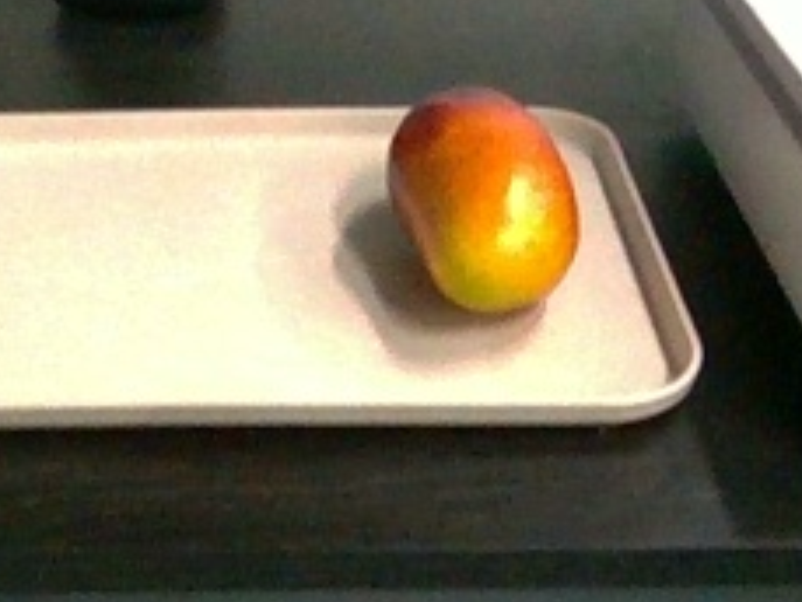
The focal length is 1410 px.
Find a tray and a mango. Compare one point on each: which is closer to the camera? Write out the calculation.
Tray: at (50, 264), depth ≈ 52.8 cm
Mango: at (478, 173), depth ≈ 47.4 cm
Depths: 47.4 < 52.8
Closer: mango
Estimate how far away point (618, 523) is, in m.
0.397
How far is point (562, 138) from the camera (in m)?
0.608
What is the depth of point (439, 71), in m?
0.686
